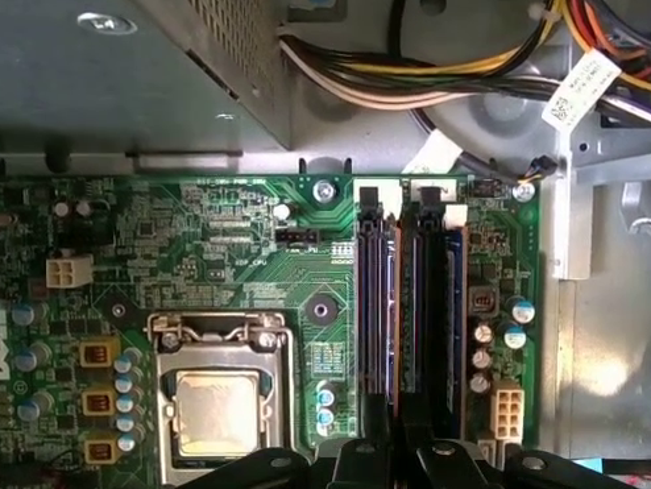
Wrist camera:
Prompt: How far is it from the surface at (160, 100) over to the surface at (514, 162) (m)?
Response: 0.138 m

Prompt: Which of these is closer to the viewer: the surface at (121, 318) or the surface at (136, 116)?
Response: the surface at (136, 116)

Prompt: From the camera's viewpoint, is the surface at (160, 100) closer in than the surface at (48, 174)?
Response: yes

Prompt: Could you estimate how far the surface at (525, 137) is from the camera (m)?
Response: 0.195 m

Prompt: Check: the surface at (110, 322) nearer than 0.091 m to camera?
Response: no

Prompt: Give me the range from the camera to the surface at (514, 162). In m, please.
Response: 0.195 m

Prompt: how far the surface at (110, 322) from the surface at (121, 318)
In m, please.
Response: 0.005 m

